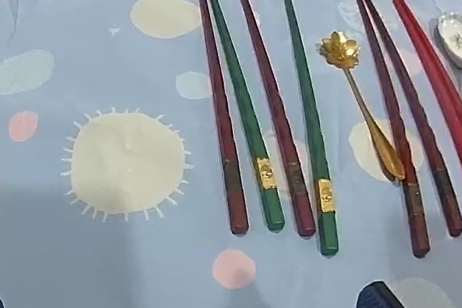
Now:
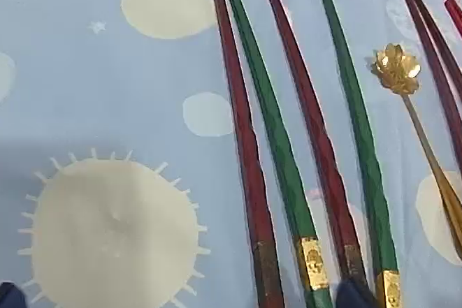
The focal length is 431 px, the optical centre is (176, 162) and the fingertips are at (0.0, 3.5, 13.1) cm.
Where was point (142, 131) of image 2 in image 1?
[147, 96]
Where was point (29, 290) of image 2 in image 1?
[68, 198]
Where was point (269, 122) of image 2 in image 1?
[237, 88]
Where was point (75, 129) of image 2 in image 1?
[99, 96]
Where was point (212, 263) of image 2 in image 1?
[195, 174]
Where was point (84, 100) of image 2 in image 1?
[106, 78]
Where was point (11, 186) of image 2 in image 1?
[56, 132]
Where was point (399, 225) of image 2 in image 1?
[334, 152]
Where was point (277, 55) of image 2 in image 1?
[246, 44]
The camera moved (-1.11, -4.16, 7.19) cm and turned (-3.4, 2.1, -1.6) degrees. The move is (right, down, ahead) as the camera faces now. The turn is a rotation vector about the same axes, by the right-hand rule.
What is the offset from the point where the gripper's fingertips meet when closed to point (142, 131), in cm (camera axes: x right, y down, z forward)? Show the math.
In image 1: (147, 96)
Lens distortion: small
Corrected for the turn = (147, 96) rotated by (3.4, -2.1, 1.6) degrees = (133, 68)
Parallax in y = 68 - 131 = -63 px
Pixels from centre = 68 - 162 = -94 px
Depth = (focal length * move down - pixels from centre * move ahead) / parallax = (431 * (-4.16) - (-94) * 7.19) / (-63) = (-1792.96 - (-675.86)) / (-63) = -1117.1 / (-63) = 17.7 cm
Right of the camera = (x - centre x) * depth / focal length = (142 - 176) * 17.7 / 431 = -1.4 cm
Down from the camera = (y - centre y) * depth / focal length = (131 - 162) * 17.7 / 431 = -1.3 cm
Offset = (right, down, depth) - fingertips = (-1.4, -1.3, 17.7) - (0.0, 3.5, 13.1) = (-1.4, -4.8, 4.6) cm
Between the fingers? no
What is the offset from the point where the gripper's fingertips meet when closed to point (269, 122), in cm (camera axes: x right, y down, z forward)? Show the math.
In image 1: (237, 88)
Lens distortion: small
Corrected for the turn = (237, 88) rotated by (3.4, -2.1, 1.6) degrees = (224, 63)
Parallax in y = 63 - 122 = -59 px
Pixels from centre = 63 - 162 = -99 px
Depth = (focal length * move down - pixels from centre * move ahead) / parallax = (431 * (-4.16) - (-99) * 7.19) / (-59) = (-1792.96 - (-711.81)) / (-59) = -1081.15 / (-59) = 18.3 cm
Right of the camera = (x - centre x) * depth / focal length = (269 - 176) * 18.3 / 431 = 3.9 cm
Down from the camera = (y - centre y) * depth / focal length = (122 - 162) * 18.3 / 431 = -1.7 cm
Offset = (right, down, depth) - fingertips = (3.9, -1.7, 18.3) - (0.0, 3.5, 13.1) = (3.9, -5.2, 5.2) cm
Between the fingers? no
